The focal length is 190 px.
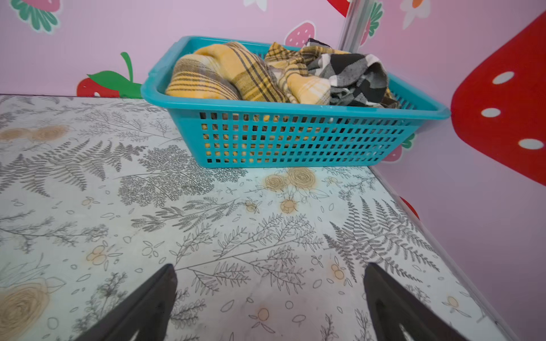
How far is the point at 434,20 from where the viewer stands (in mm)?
281

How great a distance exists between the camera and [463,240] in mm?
248

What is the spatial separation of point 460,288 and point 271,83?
0.288 meters

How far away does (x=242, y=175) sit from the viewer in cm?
26.5

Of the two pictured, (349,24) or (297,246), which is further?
(349,24)

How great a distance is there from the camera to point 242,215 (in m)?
0.219

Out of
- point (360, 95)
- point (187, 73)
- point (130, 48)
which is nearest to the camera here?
point (187, 73)

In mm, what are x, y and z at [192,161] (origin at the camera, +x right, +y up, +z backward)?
(-114, 12, -270)

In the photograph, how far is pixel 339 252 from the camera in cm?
20.4

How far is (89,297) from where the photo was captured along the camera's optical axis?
149 mm

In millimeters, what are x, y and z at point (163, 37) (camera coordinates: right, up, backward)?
(-213, 244, -365)

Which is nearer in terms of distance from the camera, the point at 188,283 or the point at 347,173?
the point at 188,283

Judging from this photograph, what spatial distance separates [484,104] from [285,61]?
268mm

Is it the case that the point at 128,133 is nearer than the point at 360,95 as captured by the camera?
No

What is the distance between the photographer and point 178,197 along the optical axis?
8.84 inches

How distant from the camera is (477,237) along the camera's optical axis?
23.8 centimetres

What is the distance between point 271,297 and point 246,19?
441mm

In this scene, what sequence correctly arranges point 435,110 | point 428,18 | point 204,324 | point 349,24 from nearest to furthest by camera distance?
point 204,324, point 435,110, point 428,18, point 349,24

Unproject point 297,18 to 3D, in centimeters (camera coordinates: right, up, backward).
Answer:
(5.1, 29.7, -39.3)

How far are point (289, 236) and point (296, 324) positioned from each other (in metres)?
0.072

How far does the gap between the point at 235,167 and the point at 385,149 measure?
0.220 m

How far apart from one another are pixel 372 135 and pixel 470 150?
0.395 feet

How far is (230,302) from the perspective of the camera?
6.26 inches
